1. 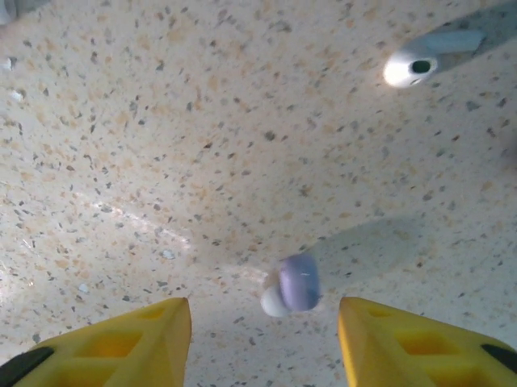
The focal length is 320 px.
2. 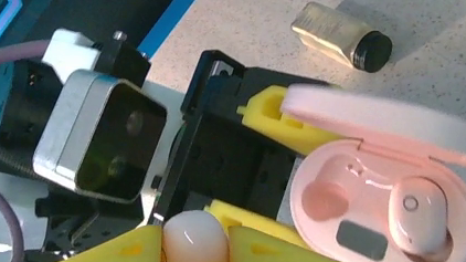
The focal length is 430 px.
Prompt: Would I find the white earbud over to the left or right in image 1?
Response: right

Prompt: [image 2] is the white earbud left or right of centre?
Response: right

